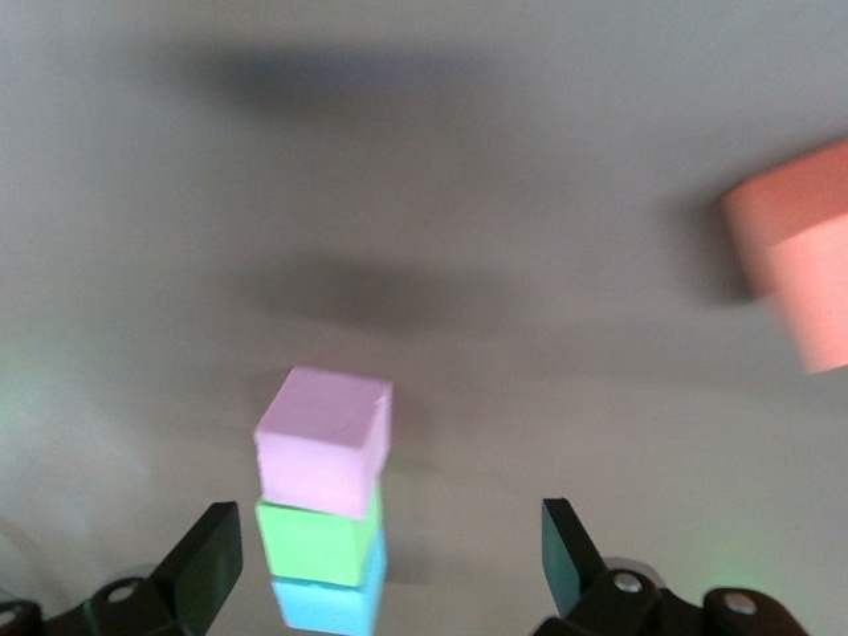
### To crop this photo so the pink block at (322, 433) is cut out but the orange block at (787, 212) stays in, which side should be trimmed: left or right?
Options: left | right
left

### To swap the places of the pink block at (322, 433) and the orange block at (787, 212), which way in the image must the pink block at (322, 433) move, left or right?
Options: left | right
right

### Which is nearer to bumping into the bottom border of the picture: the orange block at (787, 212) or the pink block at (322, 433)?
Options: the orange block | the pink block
the pink block

